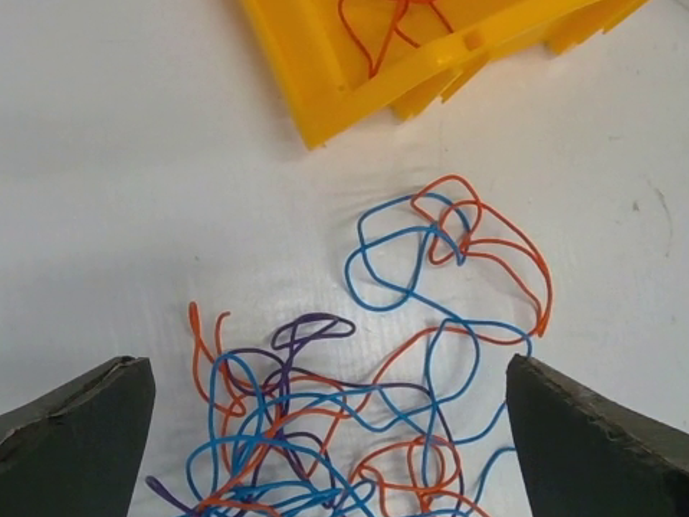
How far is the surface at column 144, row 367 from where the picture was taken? Roughly 145 millimetres.
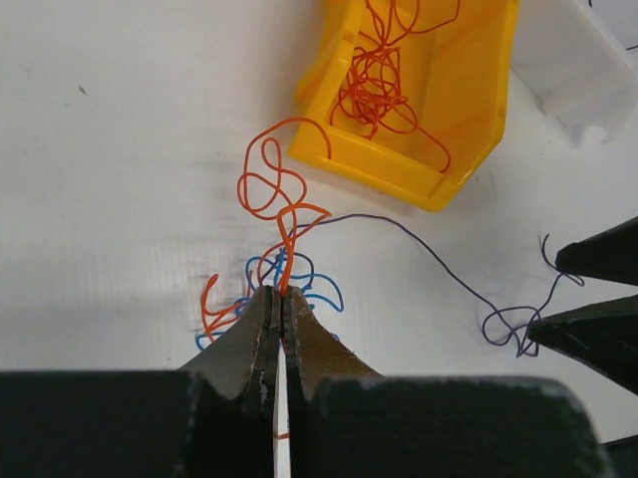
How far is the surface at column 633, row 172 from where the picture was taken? Roughly 459 millimetres.
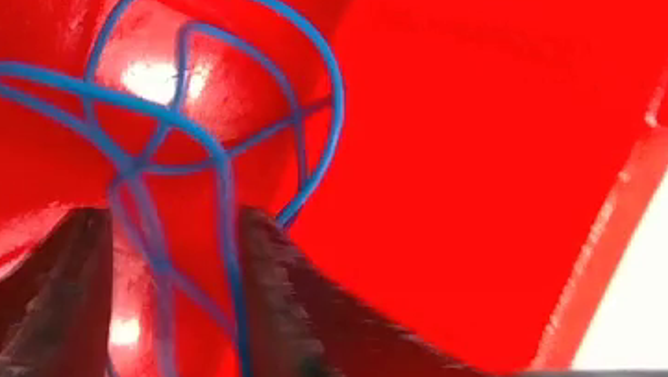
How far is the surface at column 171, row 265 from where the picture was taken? Roughly 174 millimetres.
